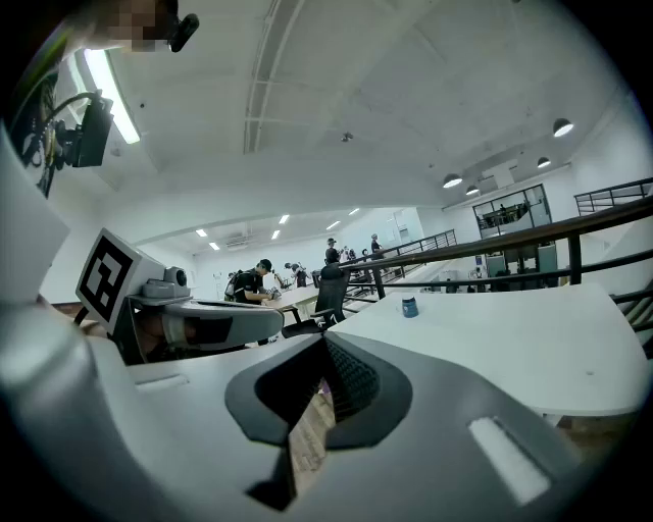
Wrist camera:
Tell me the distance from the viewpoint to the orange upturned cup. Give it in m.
I can't tell, because I don't see any orange upturned cup.
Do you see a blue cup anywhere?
Yes
